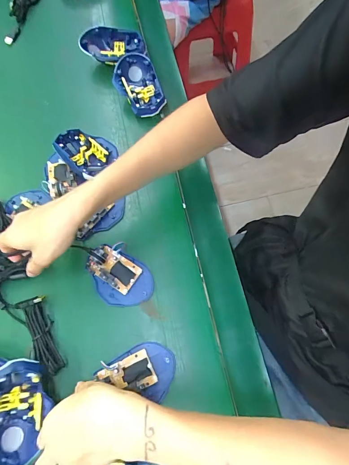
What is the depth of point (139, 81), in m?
0.510
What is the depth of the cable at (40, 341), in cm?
41.4
